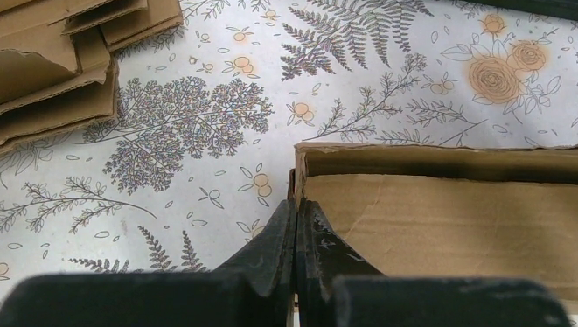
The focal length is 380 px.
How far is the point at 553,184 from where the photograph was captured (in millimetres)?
159

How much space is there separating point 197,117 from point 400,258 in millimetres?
179

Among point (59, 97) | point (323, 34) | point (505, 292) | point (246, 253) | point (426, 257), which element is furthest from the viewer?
point (323, 34)

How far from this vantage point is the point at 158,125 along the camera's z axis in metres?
0.267

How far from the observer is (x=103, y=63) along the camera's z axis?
0.868ft

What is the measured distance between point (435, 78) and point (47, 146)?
0.928 ft

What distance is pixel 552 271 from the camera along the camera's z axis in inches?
5.62

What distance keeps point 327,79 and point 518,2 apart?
17.5 centimetres

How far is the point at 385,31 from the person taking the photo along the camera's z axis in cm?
30.0

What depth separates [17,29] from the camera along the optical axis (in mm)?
270

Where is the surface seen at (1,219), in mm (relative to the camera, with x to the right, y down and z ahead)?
(-180, 35, 243)

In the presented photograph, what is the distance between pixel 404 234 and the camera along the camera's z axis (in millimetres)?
150

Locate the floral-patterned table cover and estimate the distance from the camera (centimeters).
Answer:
[425,80], 28.3 centimeters

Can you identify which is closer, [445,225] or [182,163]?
[445,225]

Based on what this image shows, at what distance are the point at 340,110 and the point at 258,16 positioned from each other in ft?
0.349

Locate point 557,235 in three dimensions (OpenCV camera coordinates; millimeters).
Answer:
(111, 30, 148)

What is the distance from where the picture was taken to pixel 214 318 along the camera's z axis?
31mm

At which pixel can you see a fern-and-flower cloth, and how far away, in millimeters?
[391,63], 288 millimeters
